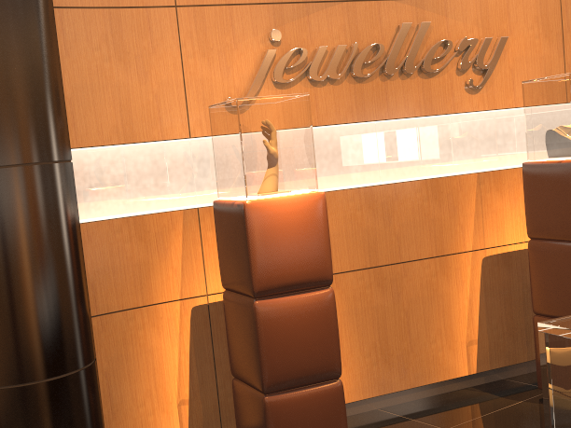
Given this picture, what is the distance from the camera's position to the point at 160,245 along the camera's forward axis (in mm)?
4673

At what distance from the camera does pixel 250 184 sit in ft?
13.4

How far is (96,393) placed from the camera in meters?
3.39

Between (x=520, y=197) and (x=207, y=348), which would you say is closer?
(x=207, y=348)

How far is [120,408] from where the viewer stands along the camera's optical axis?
4.55 m

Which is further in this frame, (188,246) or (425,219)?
(425,219)

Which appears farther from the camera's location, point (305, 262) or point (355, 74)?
point (355, 74)

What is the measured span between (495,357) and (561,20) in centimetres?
236

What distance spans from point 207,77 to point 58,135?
1668 mm

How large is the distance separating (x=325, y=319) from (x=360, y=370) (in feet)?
3.85

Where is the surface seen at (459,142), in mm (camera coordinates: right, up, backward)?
(1141, 471, -5540)

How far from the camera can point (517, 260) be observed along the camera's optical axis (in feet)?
18.9

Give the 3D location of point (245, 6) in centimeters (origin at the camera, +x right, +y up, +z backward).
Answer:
(-23, 122, -487)

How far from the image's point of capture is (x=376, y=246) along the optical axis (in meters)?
5.29

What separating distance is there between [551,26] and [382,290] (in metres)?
2.21

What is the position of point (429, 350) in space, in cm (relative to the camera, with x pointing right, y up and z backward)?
(94, -90, -548)

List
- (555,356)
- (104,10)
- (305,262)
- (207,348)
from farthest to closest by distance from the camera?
(207,348) > (104,10) > (305,262) > (555,356)

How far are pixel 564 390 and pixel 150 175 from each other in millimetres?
3026

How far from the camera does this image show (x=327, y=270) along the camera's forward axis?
4223 millimetres

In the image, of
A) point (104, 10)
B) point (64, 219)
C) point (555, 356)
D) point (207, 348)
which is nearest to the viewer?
point (555, 356)

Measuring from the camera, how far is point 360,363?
207 inches

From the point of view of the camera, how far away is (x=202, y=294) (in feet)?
15.8

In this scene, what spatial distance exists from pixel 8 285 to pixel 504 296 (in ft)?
12.1
